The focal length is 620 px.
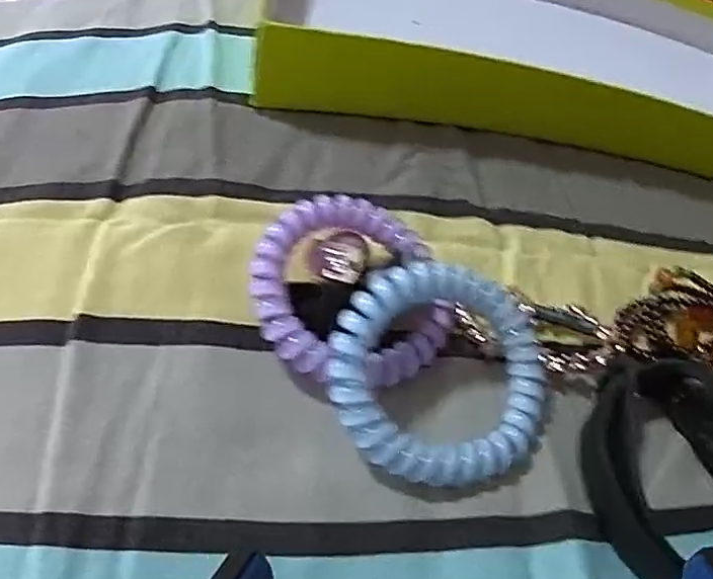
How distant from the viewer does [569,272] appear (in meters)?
0.19

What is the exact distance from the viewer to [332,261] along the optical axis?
0.535 feet

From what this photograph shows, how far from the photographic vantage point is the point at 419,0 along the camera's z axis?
0.951 ft

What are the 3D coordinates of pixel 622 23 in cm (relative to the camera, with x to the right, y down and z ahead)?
(14.9, -16.5, 32.5)

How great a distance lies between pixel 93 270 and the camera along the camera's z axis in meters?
0.17

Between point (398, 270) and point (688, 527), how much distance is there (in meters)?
0.10

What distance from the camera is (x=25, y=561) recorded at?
0.379ft

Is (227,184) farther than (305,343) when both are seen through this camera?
Yes

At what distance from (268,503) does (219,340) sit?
0.04 metres

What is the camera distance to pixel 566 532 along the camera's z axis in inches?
5.30

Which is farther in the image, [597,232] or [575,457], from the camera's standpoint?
[597,232]

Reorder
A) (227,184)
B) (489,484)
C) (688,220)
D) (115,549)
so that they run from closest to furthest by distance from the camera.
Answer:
1. (115,549)
2. (489,484)
3. (227,184)
4. (688,220)

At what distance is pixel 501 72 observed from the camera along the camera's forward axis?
20.2cm

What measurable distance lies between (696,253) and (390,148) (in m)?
0.12

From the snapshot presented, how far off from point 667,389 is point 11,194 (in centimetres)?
20.9

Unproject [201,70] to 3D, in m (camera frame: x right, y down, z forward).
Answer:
(-0.063, -0.086, 0.229)

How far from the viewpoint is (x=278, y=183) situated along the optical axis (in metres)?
0.20

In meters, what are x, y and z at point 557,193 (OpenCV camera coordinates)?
(0.070, -0.035, 0.212)

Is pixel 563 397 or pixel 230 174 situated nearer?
pixel 563 397

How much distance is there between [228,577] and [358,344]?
0.06 metres

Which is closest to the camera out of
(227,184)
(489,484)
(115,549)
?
(115,549)

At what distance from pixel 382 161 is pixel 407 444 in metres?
0.11

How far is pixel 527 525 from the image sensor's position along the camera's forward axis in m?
0.14
